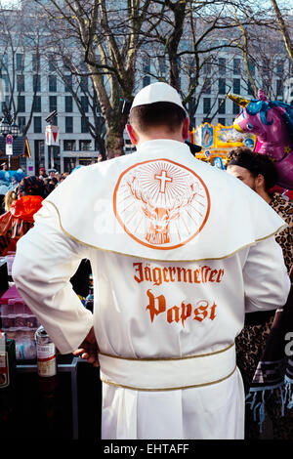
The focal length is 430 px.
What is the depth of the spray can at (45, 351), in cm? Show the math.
Edge pixels: (41, 326), (44, 377)
Physical size ≈ 29.1 cm
Size in pixels = √((44 − 41)² + (377 − 326)²) = 51 px
Depth = focal length × physical size / size in pixels = 430 × 29.1 / 51 = 245.4 cm
